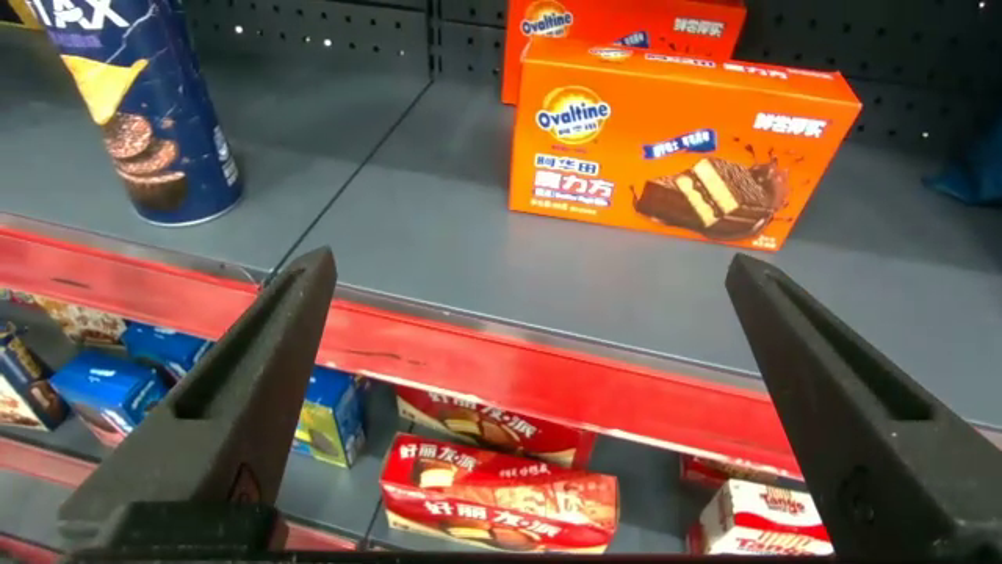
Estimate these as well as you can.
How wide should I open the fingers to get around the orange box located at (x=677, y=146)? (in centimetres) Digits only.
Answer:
9.9
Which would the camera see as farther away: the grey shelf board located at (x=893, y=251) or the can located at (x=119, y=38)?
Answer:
grey shelf board
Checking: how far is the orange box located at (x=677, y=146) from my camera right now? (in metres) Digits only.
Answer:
0.276
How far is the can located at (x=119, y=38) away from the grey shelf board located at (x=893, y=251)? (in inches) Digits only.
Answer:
17.5
